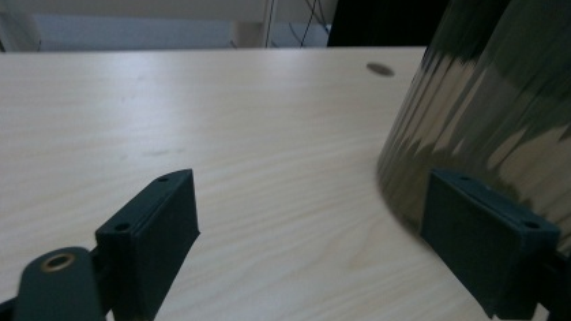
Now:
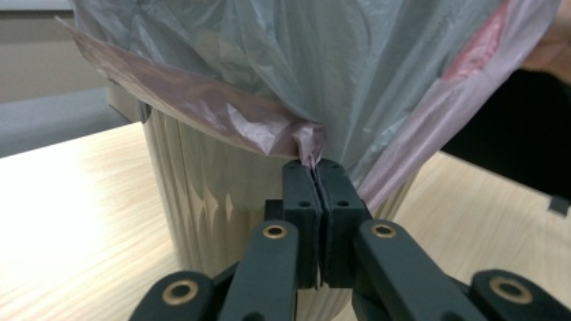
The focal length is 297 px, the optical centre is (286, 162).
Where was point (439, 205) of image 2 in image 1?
out of view
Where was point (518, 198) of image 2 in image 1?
out of view
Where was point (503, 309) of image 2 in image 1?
on the gripper
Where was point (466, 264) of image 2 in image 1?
out of view
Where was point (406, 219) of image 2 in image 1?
out of view
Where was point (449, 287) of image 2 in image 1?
on the gripper
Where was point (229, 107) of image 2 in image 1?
out of view
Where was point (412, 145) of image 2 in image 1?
out of view
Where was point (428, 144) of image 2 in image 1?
out of view
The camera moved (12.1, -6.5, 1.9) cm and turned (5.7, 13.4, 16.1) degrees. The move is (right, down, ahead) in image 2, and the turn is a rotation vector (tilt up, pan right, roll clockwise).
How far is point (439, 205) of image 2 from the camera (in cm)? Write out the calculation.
In image 1: out of view, so can't triangulate
Depth ≈ 39.6 cm
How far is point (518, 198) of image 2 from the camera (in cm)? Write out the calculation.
In image 1: out of view, so can't triangulate
Depth ≈ 43.5 cm
